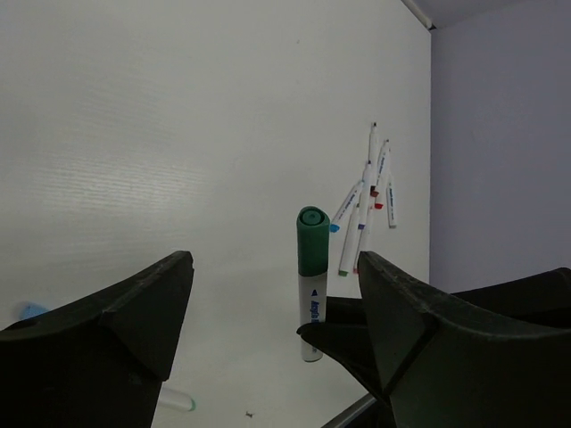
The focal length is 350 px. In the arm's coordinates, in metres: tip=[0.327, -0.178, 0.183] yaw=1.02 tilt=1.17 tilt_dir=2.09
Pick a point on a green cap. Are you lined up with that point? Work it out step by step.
Green cap: at (312, 218)
Where the gripper would land if lowered straight down: (274, 257)
Gap right in the picture ≈ -0.007 m (measured in the arm's xy plane; from this camera angle, the point appears right of the landing spot)
Gap up in the picture ≈ 0.015 m
Picture right, in the arm's axes = (cos(yaw), sin(yaw)) = (cos(1.02), sin(1.02)) = (0.523, 0.852)
Picture up, in the arm's axes = (-sin(yaw), cos(yaw)) = (-0.852, 0.523)
Move = gap right × picture right + gap up × picture up = -0.007 × (0.523, 0.852) + 0.015 × (-0.852, 0.523) = (-0.016, 0.002) m
Target = tip + move = (0.327, -0.178) + (-0.016, 0.002) = (0.311, -0.176) m
Length of the move = √((-0.016)² + 0.002²) = 0.016 m
Lined up (within 0.02 m)? 0.016 < 0.02, so yes
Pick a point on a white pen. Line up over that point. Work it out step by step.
White pen: at (353, 195)
Where the gripper would land if lowered straight down: (274, 257)
Gap right in the picture ≈ 0.340 m
Gap up in the picture ≈ 0.069 m
Picture right, in the arm's axes = (cos(yaw), sin(yaw)) = (cos(1.02), sin(1.02)) = (0.523, 0.852)
Picture up, in the arm's axes = (-sin(yaw), cos(yaw)) = (-0.852, 0.523)
Move = gap right × picture right + gap up × picture up = 0.340 × (0.523, 0.852) + 0.069 × (-0.852, 0.523) = (0.119, 0.326) m
Target = tip + move = (0.327, -0.178) + (0.119, 0.326) = (0.446, 0.148) m
Length of the move = √(0.119² + 0.326²) = 0.347 m
Lined up before moving (within 0.02 m)? 0.347 ≥ 0.02, so no
